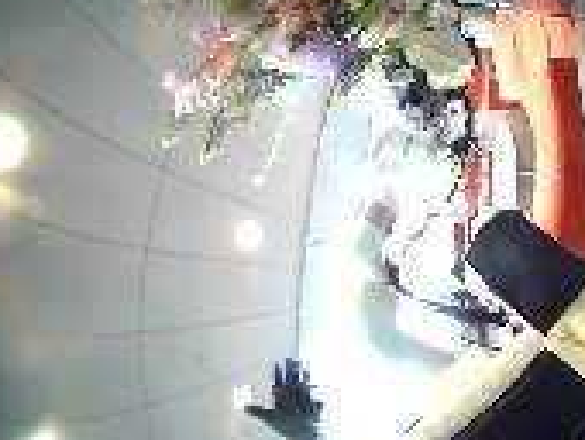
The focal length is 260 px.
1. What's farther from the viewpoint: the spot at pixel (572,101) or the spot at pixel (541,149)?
spot at pixel (541,149)
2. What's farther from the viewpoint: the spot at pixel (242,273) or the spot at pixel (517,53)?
spot at pixel (242,273)
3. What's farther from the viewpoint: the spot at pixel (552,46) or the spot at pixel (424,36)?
spot at pixel (552,46)
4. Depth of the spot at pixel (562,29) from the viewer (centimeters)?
53.9
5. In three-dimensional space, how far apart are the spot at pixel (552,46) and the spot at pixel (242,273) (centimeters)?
293.5
